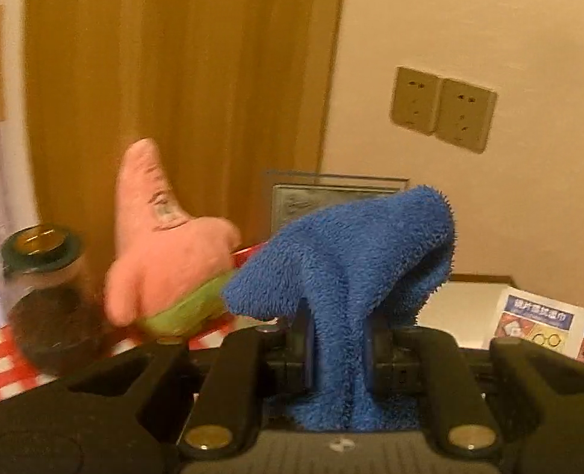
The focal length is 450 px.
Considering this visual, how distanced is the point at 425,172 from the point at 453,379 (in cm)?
61.8

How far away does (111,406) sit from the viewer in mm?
69

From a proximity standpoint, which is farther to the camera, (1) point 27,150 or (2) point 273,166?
(2) point 273,166

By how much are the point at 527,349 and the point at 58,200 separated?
568 millimetres

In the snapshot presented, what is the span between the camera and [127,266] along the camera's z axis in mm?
506

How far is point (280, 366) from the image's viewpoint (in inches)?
4.00

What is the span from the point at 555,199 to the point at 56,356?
64.2 centimetres

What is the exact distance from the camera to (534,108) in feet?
1.639

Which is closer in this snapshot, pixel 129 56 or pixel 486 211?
pixel 129 56

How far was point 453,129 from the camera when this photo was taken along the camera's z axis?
0.600 metres

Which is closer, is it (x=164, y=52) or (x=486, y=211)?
(x=164, y=52)

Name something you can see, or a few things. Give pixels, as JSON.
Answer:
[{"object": "blue towel", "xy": [353, 263]}]

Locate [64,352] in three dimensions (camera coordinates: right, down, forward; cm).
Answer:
(-26.4, 13.6, 46.2)

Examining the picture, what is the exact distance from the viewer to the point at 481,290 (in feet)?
1.788

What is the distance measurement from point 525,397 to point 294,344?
0.057 meters

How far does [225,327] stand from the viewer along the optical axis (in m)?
0.601

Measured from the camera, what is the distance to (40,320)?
465 millimetres

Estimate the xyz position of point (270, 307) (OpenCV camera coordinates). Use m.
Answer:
(-0.008, 0.024, 0.154)
